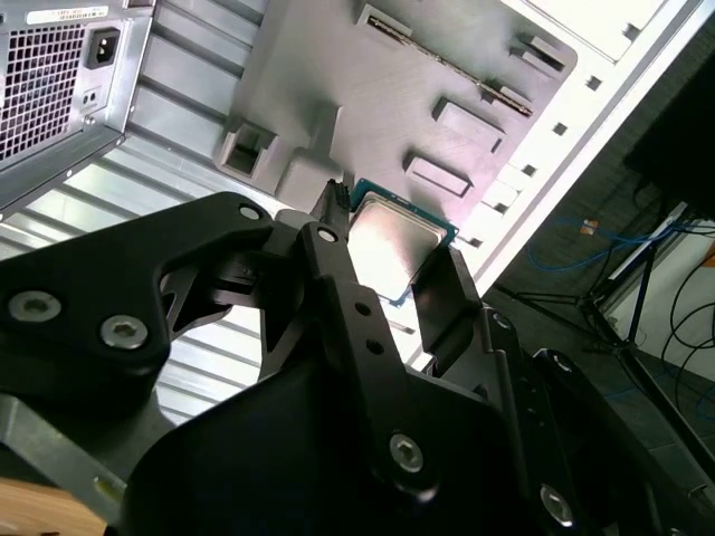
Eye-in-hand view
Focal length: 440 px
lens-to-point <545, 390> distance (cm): 9.7
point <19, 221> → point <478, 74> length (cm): 41.7
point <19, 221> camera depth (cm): 39.8
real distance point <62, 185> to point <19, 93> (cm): 17.8
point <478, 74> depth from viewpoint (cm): 33.1
